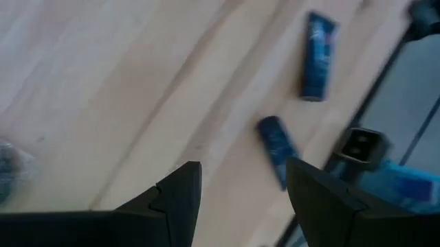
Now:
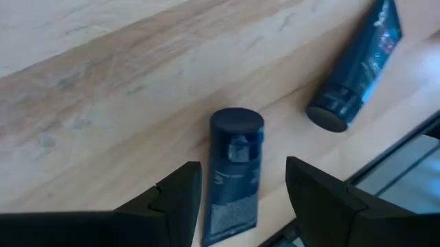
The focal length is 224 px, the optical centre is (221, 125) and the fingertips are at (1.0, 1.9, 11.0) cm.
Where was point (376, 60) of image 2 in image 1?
[322, 54]
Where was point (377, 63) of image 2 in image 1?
[324, 55]
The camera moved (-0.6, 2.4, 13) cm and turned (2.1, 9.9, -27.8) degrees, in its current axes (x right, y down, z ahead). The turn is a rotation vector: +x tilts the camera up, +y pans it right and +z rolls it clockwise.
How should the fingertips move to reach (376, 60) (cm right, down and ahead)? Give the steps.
Match in image 1: (322, 54)
Lens distortion: small
With the camera's turn undone = (322, 54) rotated by (-2.1, -9.9, 27.8) degrees = (297, 109)
Parallax in x = 297 - 376 = -79 px
Pixels from centre = 297 - 221 = 76 px
Depth = (focal length · move right - pixels from centre · move ahead) / parallax = (224 · (-0.6) - 76 · 13) / (-79) = (-134.4 - 988) / (-79) = -1122.4 / (-79) = 14.2 cm
Right of the camera ≈ 10.0 cm
Down from the camera ≈ -4.2 cm
Offset = (right, down, depth) - fingertips = (10.0, -4.2, 14.2) - (1.0, 1.9, 11.0) = (9.0, -6.1, 3.2) cm
Is that point where the fingertips would close? no
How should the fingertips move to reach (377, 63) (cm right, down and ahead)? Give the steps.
Match in image 1: (324, 55)
Lens distortion: small
With the camera's turn undone = (324, 55) rotated by (-2.1, -9.9, 27.8) degrees = (298, 111)
Parallax in x = 298 - 377 = -79 px
Pixels from centre = 298 - 221 = 77 px
Depth = (focal length · move right - pixels from centre · move ahead) / parallax = (224 · (-0.6) - 77 · 13) / (-79) = (-134.4 - 1001) / (-79) = -1135.4 / (-79) = 14.4 cm
Right of the camera ≈ 10.2 cm
Down from the camera ≈ -4.1 cm
Offset = (right, down, depth) - fingertips = (10.2, -4.1, 14.4) - (1.0, 1.9, 11.0) = (9.2, -6.0, 3.4) cm
Is that point where the fingertips would close? no
